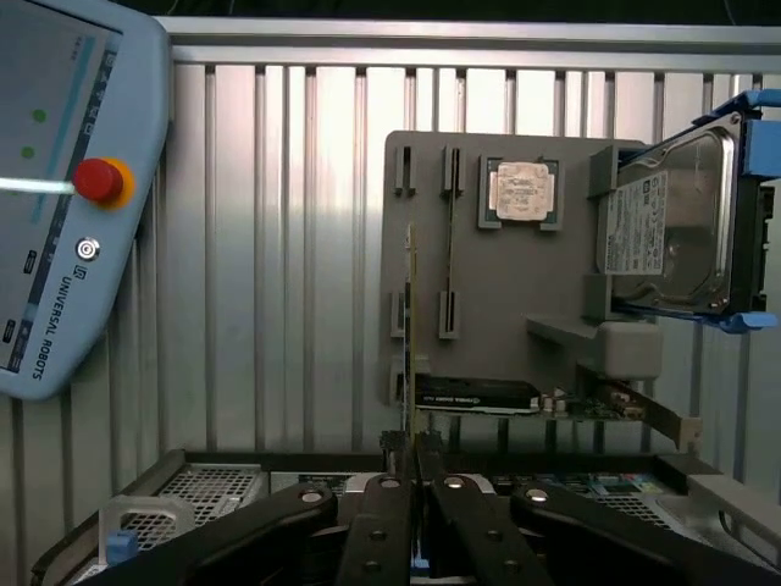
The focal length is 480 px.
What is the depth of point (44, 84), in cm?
34.4
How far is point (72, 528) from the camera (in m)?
0.39
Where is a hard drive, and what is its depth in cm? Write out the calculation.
Position in the image: (681, 222)
Opposite edges: (679, 310), (689, 131)
Apparent span = sqrt((689 - 679)^2 + (310 - 131)^2) = 179 px
Physical span: about 10.1 cm
Distance = focal length * physical span / apparent span = 480 * 10.1 / 179 = 27.1 cm
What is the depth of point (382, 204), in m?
0.38
